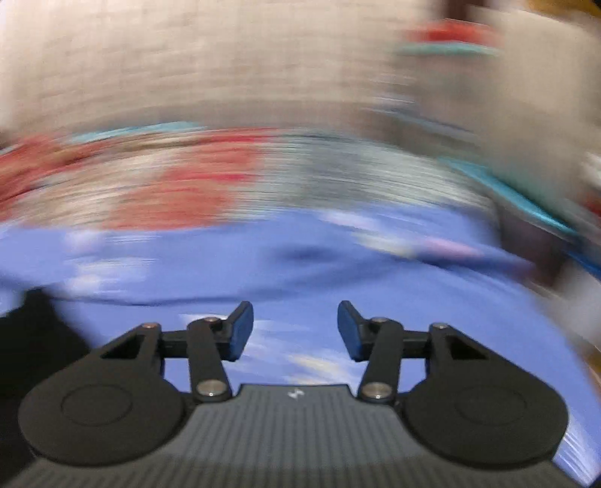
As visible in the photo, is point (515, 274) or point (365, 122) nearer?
point (515, 274)

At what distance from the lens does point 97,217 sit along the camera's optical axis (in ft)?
1.761

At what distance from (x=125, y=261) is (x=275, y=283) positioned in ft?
0.989

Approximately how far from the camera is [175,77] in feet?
3.497

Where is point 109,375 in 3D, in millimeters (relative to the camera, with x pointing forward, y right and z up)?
(52, -46, -33)

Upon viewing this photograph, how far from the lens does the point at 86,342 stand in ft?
0.904

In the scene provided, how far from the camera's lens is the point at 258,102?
1194mm

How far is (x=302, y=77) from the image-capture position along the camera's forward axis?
1.151 metres

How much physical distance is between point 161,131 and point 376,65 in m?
0.990

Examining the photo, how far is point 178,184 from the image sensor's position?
618 mm

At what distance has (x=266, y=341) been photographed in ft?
1.069

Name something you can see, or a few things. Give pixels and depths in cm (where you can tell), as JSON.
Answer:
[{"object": "pants", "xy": [34, 338]}, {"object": "blue sheet", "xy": [301, 270], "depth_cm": 45.3}]

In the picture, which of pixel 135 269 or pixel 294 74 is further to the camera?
pixel 294 74

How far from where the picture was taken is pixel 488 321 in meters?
0.341

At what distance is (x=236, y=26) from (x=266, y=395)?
4.580 ft

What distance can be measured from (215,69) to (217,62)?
3.4 cm

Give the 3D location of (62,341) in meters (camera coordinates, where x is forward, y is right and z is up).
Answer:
(0.263, -0.313, -0.133)

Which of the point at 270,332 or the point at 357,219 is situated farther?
the point at 357,219
